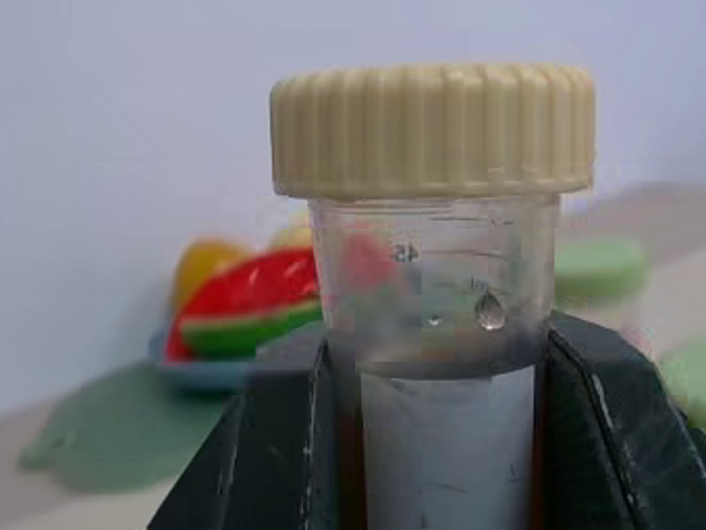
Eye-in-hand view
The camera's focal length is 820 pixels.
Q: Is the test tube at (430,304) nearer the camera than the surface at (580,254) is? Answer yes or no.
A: yes
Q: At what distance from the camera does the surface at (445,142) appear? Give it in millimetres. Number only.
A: 73
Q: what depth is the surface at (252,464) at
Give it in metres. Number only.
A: 0.071
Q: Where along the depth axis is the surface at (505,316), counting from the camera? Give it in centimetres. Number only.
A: 8.0
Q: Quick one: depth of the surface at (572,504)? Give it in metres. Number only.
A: 0.076
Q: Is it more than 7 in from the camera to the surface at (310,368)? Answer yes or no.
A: no
